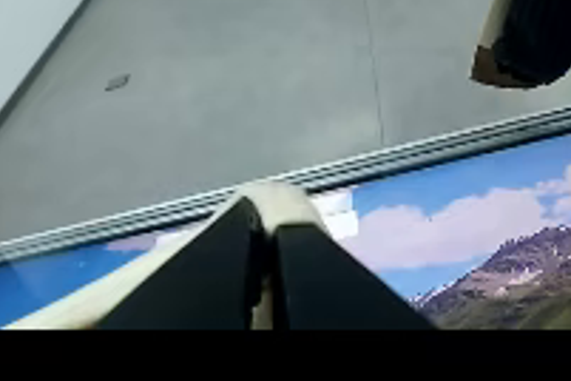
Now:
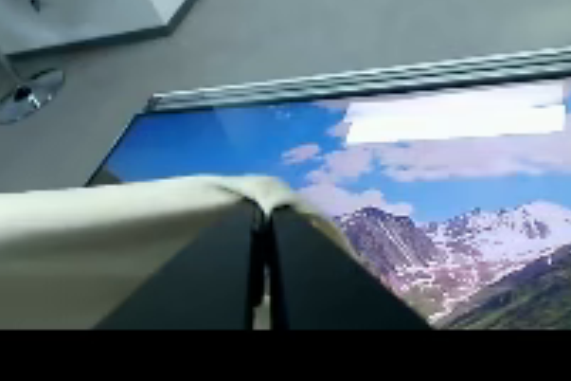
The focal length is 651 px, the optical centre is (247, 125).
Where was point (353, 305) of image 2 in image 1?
on the gripper
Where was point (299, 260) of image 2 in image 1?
on the gripper
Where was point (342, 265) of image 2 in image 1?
on the gripper
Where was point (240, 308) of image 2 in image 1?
on the gripper
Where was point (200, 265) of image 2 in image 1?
on the gripper
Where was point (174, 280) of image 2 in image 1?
on the gripper
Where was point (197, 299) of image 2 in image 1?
on the gripper
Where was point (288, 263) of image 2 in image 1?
on the gripper
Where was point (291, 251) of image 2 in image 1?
on the gripper
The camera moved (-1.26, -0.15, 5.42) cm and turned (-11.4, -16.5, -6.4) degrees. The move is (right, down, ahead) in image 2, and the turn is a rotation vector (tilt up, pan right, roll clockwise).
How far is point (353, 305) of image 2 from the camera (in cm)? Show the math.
Match in image 1: it moves with the camera, so can't triangulate
Estimated depth ≈ 10.4 cm
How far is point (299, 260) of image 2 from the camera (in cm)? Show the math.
Match in image 1: it moves with the camera, so can't triangulate
Estimated depth ≈ 12.2 cm
